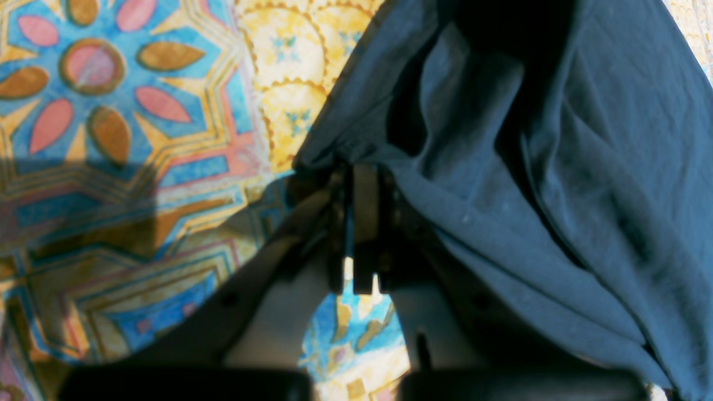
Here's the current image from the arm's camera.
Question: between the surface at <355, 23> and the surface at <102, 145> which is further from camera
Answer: the surface at <355, 23>

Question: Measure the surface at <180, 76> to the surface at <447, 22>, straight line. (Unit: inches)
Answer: ~4.7 in

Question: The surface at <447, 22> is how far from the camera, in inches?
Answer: ~5.6 in

